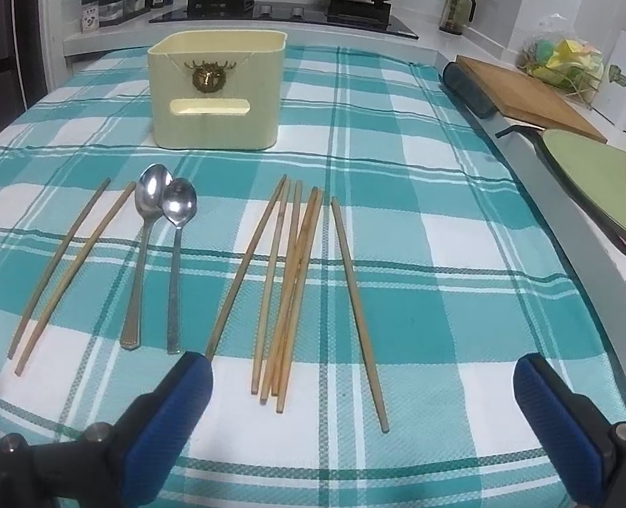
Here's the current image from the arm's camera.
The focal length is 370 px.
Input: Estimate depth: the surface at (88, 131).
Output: About 44.7 cm.
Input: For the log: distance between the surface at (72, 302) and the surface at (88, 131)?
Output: About 32.6 cm.
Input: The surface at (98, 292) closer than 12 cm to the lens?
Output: Nope.
